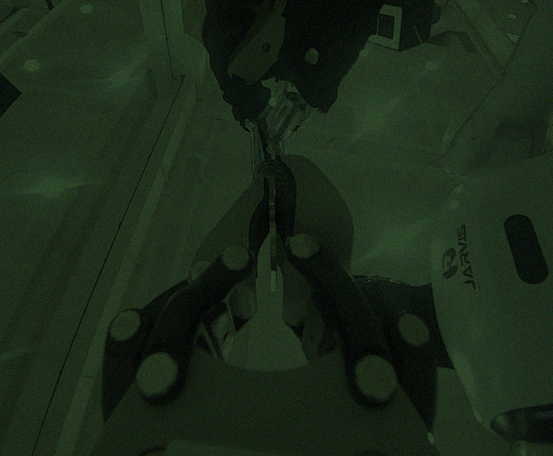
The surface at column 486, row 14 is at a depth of 4.0 meters.
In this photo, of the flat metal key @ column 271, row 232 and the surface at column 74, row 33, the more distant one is the surface at column 74, row 33.
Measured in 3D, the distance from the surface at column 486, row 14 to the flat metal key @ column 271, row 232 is 6.0 meters.
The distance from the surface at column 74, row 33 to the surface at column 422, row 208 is 5.5 meters.
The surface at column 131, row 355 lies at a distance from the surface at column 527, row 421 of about 0.4 meters.
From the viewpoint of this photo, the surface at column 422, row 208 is 3.7 meters away.
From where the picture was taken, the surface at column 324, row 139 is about 4.0 meters away.
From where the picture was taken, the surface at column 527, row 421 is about 0.3 meters away.
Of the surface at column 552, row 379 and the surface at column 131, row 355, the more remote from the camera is the surface at column 552, row 379.
